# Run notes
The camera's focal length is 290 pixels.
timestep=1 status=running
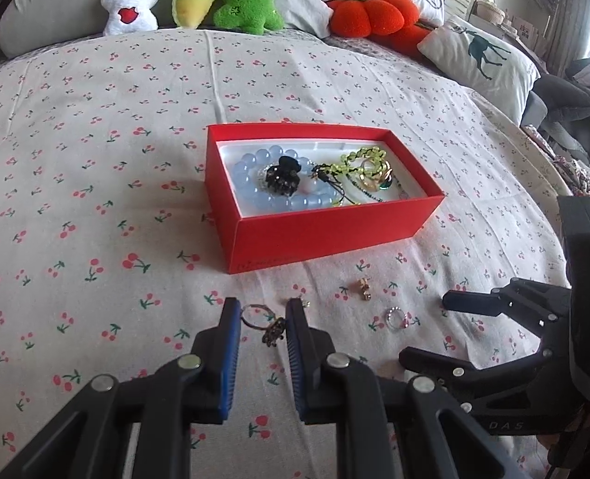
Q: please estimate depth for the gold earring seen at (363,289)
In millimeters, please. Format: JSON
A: {"value_mm": 204}
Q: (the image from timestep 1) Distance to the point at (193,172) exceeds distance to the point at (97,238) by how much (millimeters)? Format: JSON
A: {"value_mm": 64}
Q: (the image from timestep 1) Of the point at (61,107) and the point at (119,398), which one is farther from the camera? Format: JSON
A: {"value": "point at (61,107)"}
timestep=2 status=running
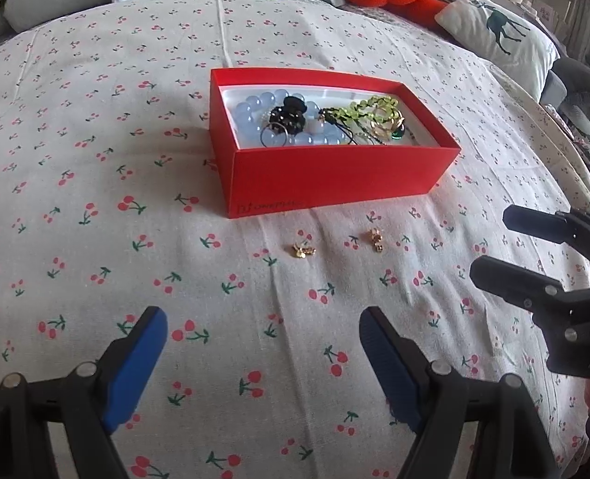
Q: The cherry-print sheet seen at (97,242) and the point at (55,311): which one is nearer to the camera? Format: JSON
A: {"value": "point at (55,311)"}
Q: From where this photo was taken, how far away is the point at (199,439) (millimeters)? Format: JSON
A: {"value_mm": 102}
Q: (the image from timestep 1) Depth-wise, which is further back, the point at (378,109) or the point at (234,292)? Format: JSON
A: {"value": "point at (378,109)"}
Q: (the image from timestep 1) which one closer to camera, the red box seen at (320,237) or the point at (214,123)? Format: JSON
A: {"value": "red box seen at (320,237)"}
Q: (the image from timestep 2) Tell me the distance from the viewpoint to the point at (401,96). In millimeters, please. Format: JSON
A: {"value_mm": 234}
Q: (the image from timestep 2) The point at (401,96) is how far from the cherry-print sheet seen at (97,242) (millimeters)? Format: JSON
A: {"value_mm": 275}
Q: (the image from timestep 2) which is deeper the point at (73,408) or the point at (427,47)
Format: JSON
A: {"value": "point at (427,47)"}
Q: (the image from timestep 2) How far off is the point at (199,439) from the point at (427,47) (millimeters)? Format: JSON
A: {"value_mm": 660}
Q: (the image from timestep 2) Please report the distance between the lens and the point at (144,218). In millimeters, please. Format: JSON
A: {"value_mm": 152}
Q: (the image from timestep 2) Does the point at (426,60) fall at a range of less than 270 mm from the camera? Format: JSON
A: {"value": false}
